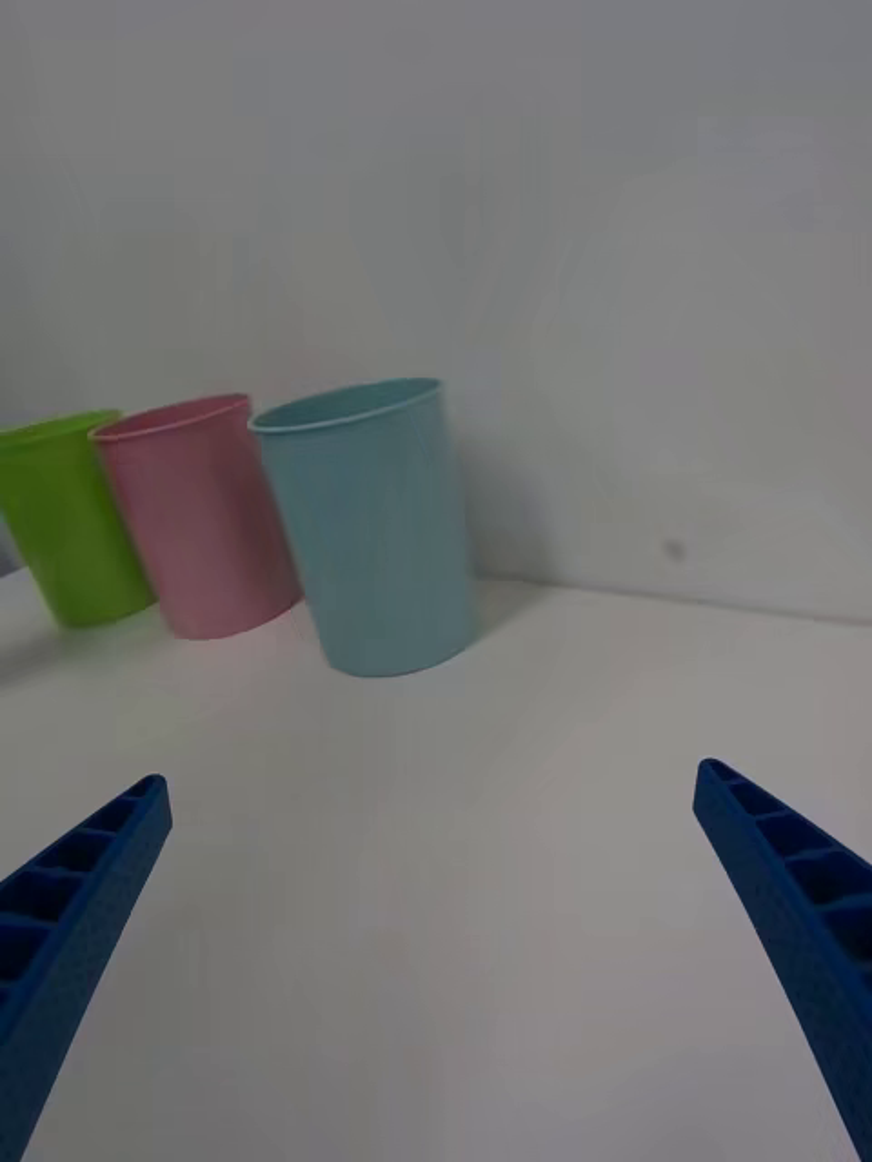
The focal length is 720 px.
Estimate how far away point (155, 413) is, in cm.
75.8
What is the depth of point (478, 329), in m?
0.59
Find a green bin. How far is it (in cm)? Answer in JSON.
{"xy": [69, 518], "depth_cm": 76.0}
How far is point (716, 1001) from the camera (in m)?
0.29
